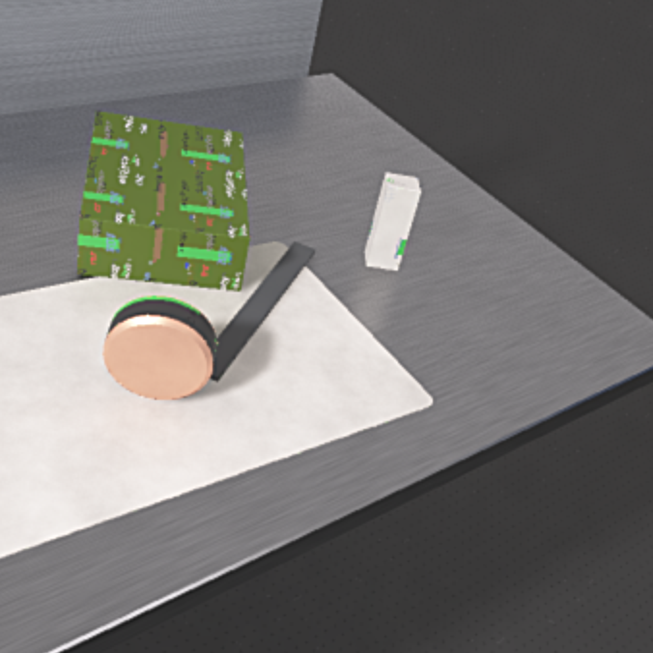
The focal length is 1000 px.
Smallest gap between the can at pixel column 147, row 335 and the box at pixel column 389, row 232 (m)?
about 0.259 m
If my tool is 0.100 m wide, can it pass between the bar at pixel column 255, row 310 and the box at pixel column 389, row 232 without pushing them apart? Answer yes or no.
no
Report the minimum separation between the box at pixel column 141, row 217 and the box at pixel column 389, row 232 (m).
about 0.132 m
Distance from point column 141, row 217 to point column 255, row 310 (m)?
about 0.130 m
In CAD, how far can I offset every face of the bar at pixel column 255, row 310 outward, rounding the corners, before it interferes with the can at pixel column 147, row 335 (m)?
about 0.012 m
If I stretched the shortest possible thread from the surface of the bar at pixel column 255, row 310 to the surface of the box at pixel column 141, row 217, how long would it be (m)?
about 0.012 m
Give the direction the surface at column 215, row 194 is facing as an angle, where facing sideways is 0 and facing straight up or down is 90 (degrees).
about 90°
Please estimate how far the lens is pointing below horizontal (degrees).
about 37°
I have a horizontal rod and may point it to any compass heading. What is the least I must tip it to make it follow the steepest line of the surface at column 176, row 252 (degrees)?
about 90°
